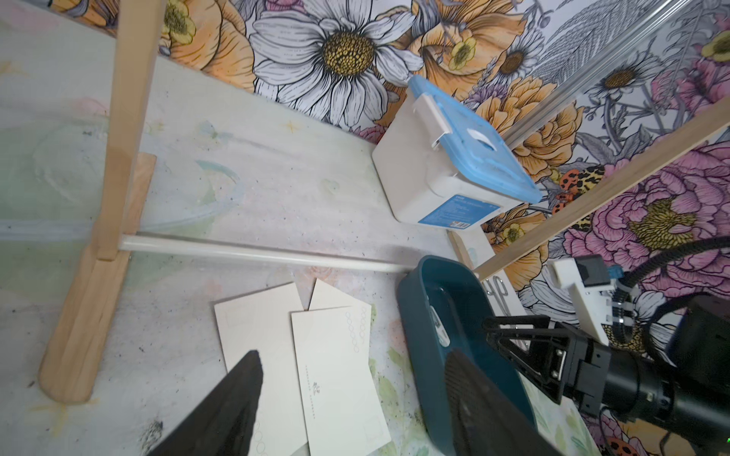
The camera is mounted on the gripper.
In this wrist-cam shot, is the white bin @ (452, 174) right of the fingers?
yes
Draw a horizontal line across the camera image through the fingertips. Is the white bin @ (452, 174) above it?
yes
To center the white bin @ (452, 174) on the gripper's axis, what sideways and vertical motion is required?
right: 15.4 centimeters, then down: 3.6 centimeters
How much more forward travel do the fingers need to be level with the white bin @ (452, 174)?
33.7 centimeters
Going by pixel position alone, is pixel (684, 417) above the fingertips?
no
